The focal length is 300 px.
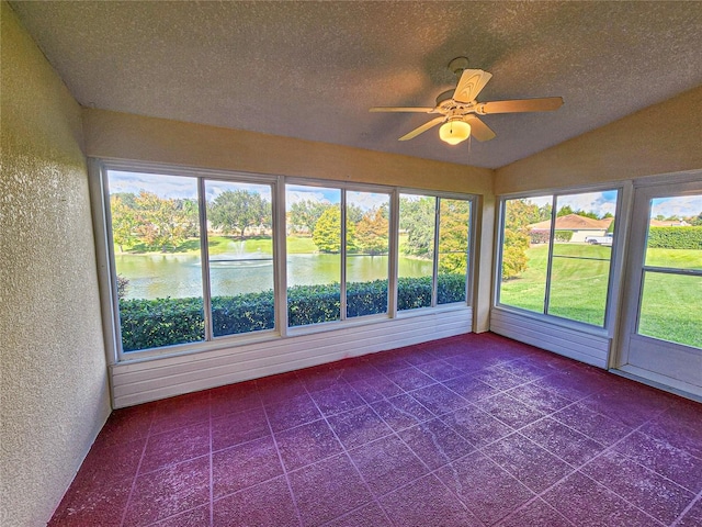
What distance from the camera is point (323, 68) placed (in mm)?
2189

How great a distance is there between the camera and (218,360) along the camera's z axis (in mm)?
3102

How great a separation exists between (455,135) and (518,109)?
423 mm

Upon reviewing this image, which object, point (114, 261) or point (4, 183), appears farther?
point (114, 261)

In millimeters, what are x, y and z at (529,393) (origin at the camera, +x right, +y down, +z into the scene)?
(1811, 1321, 2998)

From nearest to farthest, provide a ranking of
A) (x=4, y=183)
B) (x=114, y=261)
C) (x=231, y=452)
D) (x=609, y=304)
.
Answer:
(x=4, y=183)
(x=231, y=452)
(x=114, y=261)
(x=609, y=304)

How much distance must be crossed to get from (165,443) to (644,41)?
4.57m

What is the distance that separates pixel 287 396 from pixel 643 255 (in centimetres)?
415

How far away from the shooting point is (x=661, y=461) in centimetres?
209

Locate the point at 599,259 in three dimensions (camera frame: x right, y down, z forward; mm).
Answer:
(3072, -47, 3648)

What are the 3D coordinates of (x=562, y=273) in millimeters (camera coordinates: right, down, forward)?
(2865, 141, 4004)

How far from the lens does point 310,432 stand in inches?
94.8

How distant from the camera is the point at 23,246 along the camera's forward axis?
1528 millimetres

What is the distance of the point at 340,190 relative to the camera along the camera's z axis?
368 cm

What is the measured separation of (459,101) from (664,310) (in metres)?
3.34

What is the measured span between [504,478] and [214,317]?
288 centimetres

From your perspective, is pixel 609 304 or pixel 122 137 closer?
pixel 122 137

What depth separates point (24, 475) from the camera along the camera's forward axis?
1452 mm

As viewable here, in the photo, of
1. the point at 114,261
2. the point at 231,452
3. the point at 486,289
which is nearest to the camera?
the point at 231,452

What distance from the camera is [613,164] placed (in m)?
3.30

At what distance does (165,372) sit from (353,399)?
1.86m

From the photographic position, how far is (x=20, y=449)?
1427mm

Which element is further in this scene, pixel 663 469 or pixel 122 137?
pixel 122 137
